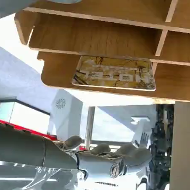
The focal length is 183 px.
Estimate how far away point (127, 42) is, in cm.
14.9
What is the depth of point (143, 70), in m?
0.14
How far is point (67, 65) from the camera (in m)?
0.17
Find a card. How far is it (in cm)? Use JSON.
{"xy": [114, 73], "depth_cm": 13.4}
